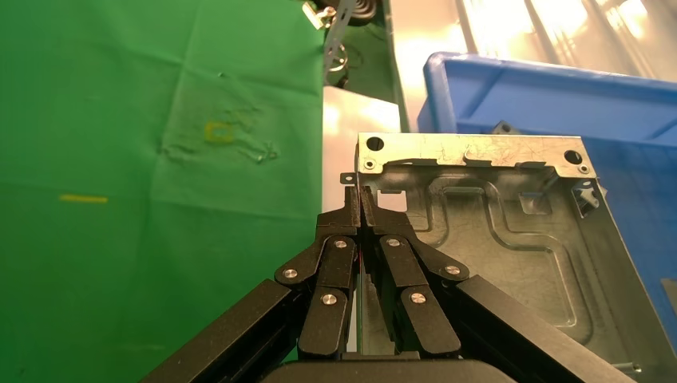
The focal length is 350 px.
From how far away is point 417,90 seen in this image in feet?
1.365

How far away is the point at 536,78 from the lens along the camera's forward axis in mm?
385

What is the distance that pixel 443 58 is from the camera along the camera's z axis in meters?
0.351

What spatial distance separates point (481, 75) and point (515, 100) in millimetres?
61

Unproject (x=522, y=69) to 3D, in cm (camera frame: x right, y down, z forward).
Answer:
(19.8, -13.7, 37.6)

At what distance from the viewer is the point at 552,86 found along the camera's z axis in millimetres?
395

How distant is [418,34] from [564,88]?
19.3 centimetres

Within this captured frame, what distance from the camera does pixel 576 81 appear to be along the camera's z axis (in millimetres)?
395

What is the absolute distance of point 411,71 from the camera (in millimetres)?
430

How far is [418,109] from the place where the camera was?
401 mm

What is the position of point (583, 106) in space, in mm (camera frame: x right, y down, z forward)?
(295, -108, 420)

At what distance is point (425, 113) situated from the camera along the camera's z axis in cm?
37.8
